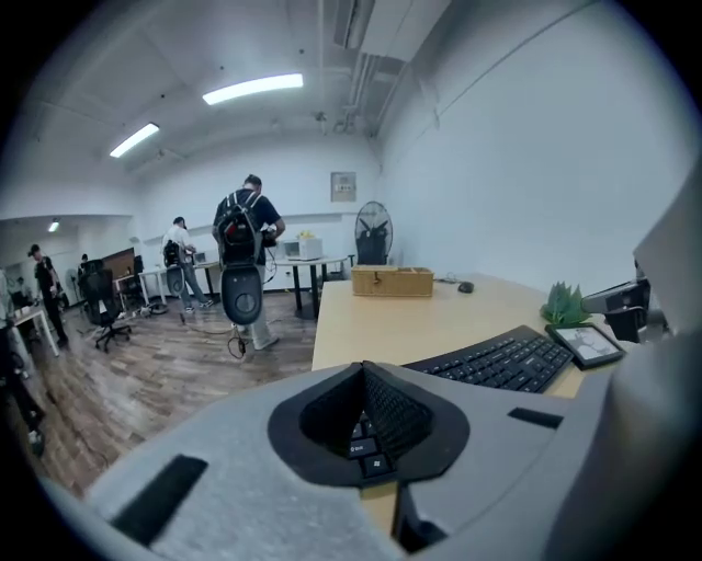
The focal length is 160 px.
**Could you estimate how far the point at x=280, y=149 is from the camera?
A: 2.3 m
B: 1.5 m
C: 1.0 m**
A

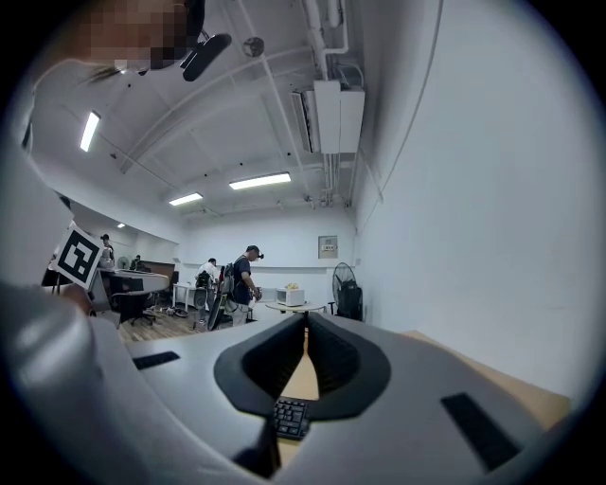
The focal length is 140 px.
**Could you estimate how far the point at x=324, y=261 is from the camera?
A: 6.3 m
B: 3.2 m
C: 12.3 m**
B

